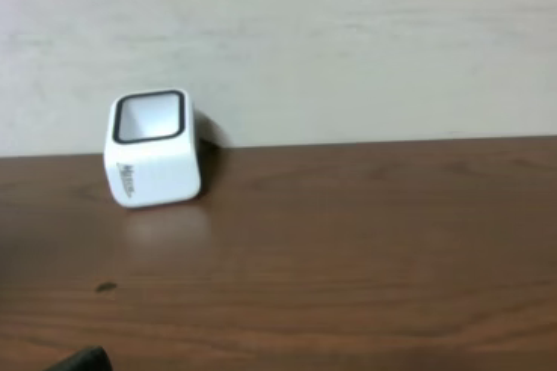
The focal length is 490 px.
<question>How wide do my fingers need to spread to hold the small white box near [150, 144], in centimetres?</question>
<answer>About 8.5 centimetres.</answer>
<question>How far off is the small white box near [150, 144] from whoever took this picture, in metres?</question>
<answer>About 0.471 metres.</answer>
